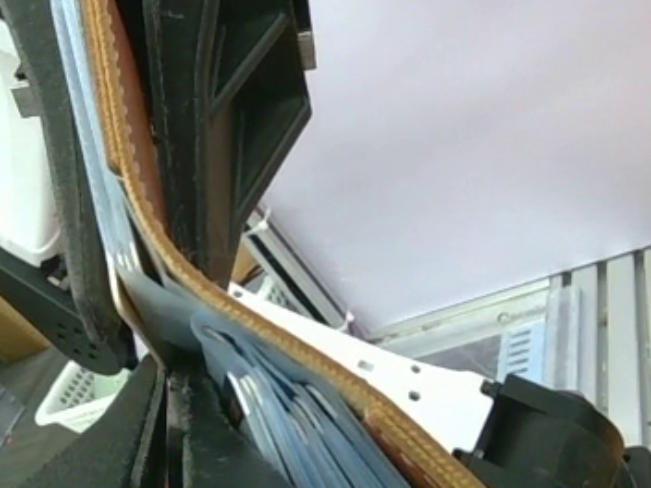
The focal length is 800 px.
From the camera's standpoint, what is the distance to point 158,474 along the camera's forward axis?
3.78 inches

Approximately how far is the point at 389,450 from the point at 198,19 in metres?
0.086

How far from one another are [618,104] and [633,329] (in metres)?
0.169

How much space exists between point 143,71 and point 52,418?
2.764 feet

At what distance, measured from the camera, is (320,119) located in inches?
27.25

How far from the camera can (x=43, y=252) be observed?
42.9cm

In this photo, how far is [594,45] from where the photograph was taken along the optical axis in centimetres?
60.5

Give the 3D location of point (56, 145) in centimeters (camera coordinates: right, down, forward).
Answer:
(-4.9, -1.8, 14.1)

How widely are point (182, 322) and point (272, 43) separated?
8.9cm

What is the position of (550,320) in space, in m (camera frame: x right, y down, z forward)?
(0.182, 0.065, 0.693)

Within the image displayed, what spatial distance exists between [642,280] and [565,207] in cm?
8.2

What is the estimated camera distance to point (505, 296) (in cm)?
75.1

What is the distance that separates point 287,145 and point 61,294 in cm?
29.0

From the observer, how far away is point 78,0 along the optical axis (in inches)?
5.37

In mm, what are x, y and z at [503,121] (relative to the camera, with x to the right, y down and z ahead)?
(136, -96, 657)

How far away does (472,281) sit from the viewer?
0.761m

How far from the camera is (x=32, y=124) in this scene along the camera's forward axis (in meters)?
0.361

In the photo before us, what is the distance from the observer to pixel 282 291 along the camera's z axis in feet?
2.619
